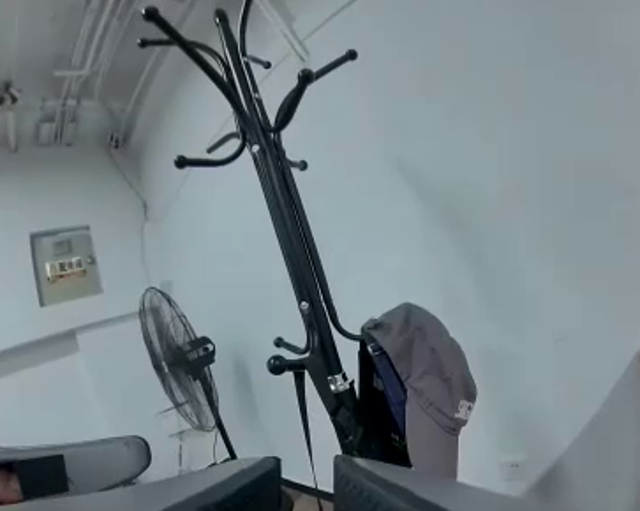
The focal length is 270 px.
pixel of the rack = [286, 233]
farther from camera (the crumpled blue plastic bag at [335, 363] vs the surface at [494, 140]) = crumpled blue plastic bag not visible
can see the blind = N
